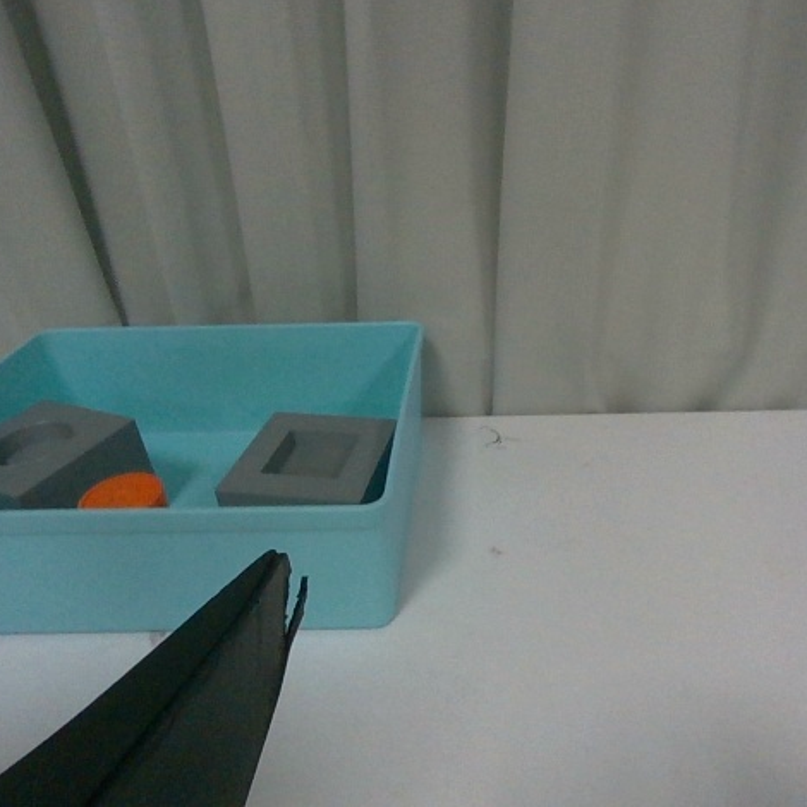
[request] Is the blue box at (14, 570) higher or lower than the gripper's aim point in the wrist camera, and by what distance (centimetres)?
[reply] down by 20.3
[request] Along the line the hand is pointing, how far ahead of the fingertips does the blue box at (14, 570) lie (centimetres)? Leave out the unit.
[reply] 20.6
[request] How far must I translate sideways so my jaws align with the blue box at (14, 570) (centimetres)?
[reply] left by 27.3
